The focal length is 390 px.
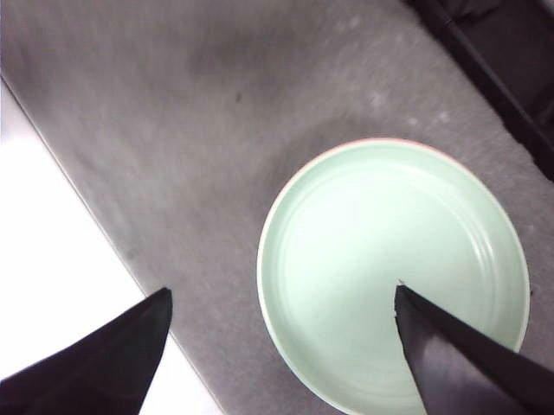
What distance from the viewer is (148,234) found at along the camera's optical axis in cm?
31.1

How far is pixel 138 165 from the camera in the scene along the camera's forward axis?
324 mm

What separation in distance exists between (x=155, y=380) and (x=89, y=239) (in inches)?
4.66

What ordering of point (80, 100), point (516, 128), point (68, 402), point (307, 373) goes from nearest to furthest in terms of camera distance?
point (68, 402) → point (307, 373) → point (80, 100) → point (516, 128)

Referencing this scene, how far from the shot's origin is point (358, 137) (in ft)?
1.15

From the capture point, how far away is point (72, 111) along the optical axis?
32.9 cm

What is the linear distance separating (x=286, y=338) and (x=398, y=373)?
3.50 inches

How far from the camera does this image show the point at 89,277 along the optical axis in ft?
0.98

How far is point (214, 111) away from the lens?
34.1 centimetres

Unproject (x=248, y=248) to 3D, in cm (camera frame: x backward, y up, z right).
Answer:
(-31.5, -3.4, -2.9)

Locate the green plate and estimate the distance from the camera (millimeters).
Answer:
(390, 258), 315 millimeters

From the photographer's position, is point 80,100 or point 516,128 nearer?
point 80,100

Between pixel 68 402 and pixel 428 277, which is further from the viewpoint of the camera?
pixel 428 277

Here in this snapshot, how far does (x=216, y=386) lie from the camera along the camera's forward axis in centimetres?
29.0

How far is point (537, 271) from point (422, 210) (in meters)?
0.11

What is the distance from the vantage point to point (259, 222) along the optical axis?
0.32 metres

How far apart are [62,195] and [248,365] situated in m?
0.20

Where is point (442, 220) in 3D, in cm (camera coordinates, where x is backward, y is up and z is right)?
(-32.6, -1.2, 13.2)
